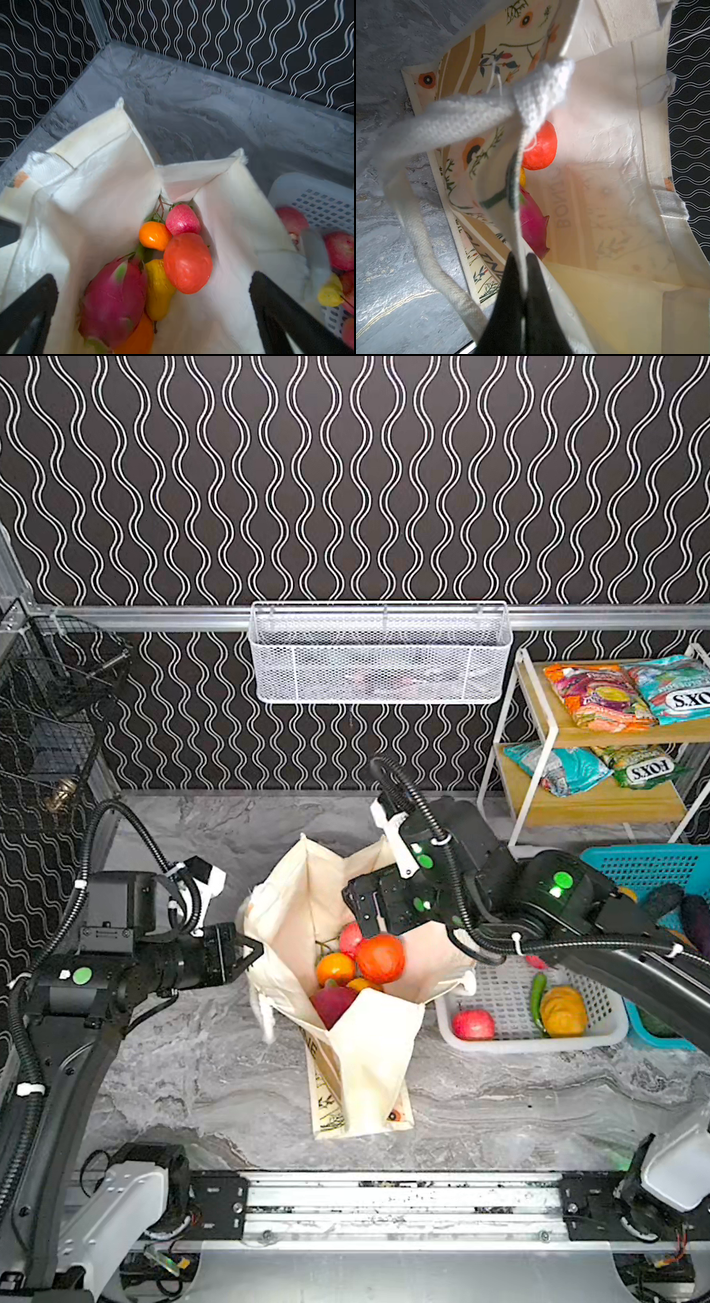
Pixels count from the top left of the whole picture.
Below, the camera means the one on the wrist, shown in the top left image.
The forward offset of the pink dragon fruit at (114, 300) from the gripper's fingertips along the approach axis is 10 cm.
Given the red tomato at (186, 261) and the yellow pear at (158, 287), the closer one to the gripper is the red tomato.
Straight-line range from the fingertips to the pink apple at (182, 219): 25 cm.
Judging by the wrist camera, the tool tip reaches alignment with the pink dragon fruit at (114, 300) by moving down.
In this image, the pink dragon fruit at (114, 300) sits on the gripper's left.
